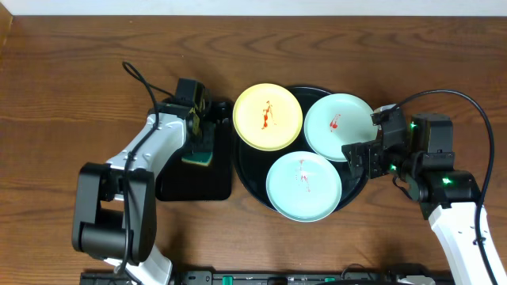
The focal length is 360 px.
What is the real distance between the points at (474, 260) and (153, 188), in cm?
42.5
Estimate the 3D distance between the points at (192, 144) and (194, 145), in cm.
1.5
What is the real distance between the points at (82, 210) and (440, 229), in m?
0.490
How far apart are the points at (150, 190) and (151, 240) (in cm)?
8.5
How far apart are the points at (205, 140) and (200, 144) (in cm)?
1.4
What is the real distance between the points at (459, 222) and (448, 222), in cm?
1.3
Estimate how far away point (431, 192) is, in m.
0.527
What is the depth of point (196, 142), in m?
0.791
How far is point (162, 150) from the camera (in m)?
0.557
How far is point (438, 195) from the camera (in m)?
0.515
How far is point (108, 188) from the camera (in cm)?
49.8
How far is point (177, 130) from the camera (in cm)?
61.2
